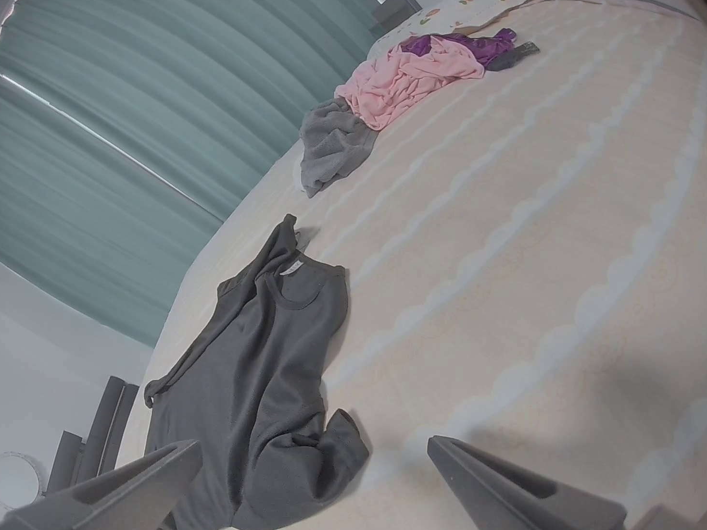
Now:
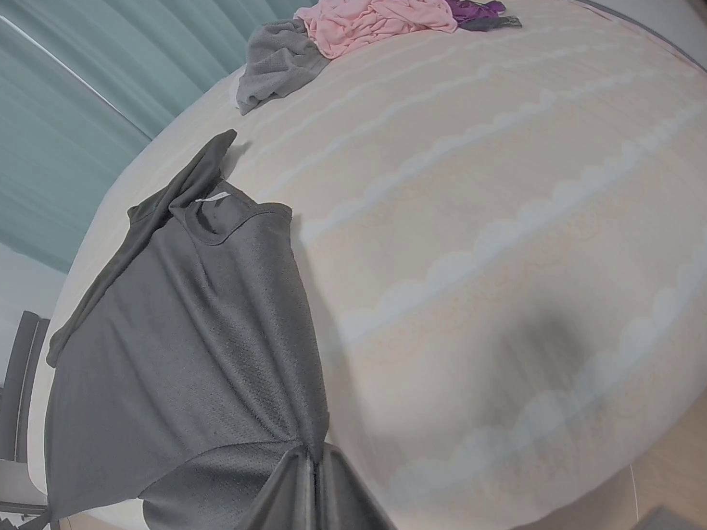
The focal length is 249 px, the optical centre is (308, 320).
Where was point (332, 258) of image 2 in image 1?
[439, 345]
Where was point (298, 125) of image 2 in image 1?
[371, 205]
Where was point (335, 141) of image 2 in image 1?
[414, 221]
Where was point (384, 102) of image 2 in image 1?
[449, 171]
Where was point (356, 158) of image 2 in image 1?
[440, 237]
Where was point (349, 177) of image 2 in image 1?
[439, 258]
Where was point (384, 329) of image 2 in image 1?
[502, 415]
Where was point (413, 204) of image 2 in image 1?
[508, 282]
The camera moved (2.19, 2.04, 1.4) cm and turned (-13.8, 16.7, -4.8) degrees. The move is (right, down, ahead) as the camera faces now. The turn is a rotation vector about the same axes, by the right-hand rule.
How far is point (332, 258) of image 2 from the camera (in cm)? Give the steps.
In image 1: (439, 345)
Lens distortion: too large to triangulate
Depth ≈ 14.4 cm
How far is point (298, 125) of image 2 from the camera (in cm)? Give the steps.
In image 1: (371, 205)
Lens distortion: too large to triangulate
Depth ≈ 22.7 cm
